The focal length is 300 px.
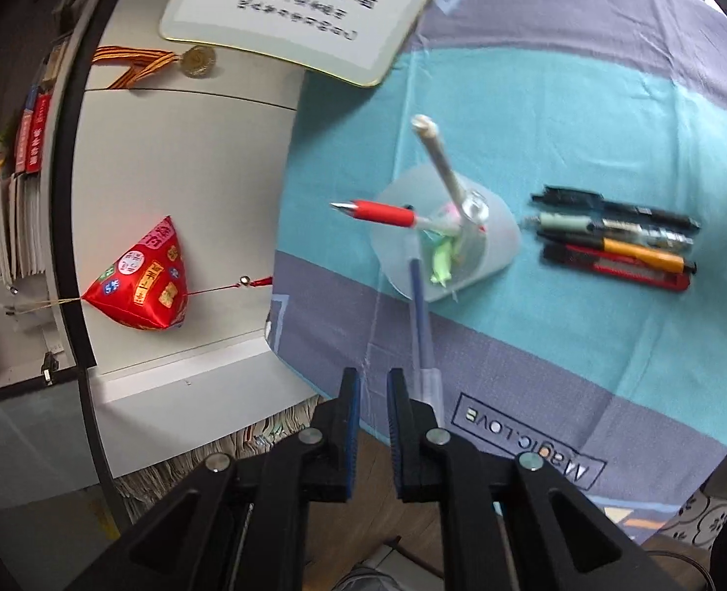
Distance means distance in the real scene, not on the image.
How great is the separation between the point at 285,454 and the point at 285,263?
36.2 centimetres

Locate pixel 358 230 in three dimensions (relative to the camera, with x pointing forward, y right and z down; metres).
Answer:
(0.314, -0.006, -0.069)

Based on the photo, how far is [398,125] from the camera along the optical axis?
0.26 metres

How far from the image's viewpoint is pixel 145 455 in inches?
18.86

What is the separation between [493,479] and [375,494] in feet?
4.68

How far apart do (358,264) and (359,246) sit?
0.02 m

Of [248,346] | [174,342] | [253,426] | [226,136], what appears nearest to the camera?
[226,136]

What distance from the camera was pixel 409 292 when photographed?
174 mm

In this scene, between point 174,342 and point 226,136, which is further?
point 174,342

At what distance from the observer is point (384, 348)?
0.32 meters

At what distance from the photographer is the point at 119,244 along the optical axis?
15.27 inches

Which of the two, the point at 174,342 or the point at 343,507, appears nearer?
the point at 174,342

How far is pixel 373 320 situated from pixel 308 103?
0.951 ft

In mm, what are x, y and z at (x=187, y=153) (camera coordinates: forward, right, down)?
(423, -313, -251)

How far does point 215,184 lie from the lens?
49.1 cm

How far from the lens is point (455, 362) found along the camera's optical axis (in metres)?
0.26

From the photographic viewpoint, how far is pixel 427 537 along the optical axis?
1.02 m
